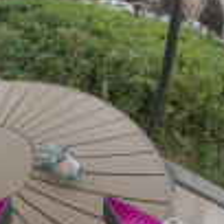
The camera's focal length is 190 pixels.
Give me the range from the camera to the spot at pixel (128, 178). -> approx. 14.4 in
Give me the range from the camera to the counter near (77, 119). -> approx. 19.9 in
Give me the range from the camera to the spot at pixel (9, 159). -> approx. 13.4 in
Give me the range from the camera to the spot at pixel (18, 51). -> approx. 85.8 in
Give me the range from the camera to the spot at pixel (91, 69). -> approx. 75.9 in
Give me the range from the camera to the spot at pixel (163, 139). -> approx. 63.6 in
